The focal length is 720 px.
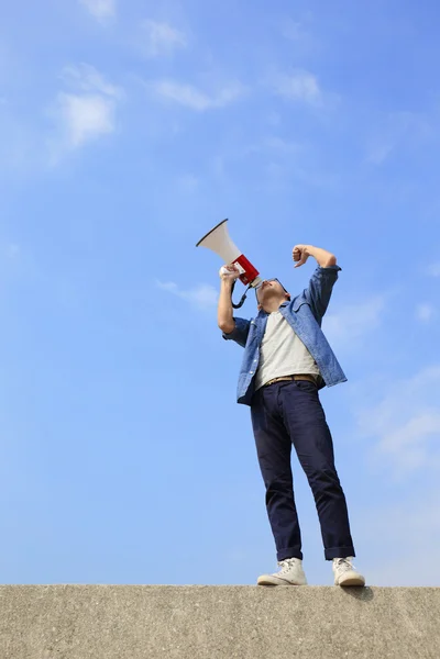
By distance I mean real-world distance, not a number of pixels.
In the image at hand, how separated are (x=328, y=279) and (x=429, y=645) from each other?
235cm

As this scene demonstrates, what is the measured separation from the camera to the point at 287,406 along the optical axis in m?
4.57

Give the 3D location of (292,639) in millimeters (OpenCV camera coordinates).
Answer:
(375, 1616, 3740)

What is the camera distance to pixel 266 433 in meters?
4.74

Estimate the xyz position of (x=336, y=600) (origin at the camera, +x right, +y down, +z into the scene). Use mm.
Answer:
(632, 1476, 3916)

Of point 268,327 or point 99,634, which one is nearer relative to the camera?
point 99,634

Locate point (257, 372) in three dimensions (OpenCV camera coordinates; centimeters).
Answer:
(26, 29, 488)

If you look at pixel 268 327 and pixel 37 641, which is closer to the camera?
pixel 37 641

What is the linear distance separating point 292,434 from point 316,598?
1.01m

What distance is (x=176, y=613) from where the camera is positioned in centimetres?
382

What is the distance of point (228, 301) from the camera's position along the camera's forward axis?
5121mm

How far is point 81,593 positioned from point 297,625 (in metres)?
1.17

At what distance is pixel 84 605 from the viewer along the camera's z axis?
385 centimetres

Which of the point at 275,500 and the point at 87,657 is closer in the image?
the point at 87,657

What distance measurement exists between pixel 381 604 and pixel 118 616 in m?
1.42

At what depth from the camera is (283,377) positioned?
15.5 feet

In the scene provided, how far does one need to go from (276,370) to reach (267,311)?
64cm

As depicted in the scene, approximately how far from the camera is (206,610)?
12.6ft

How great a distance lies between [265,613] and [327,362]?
1.63 meters

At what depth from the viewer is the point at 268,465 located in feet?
15.3

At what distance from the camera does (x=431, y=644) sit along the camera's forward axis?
3807 mm
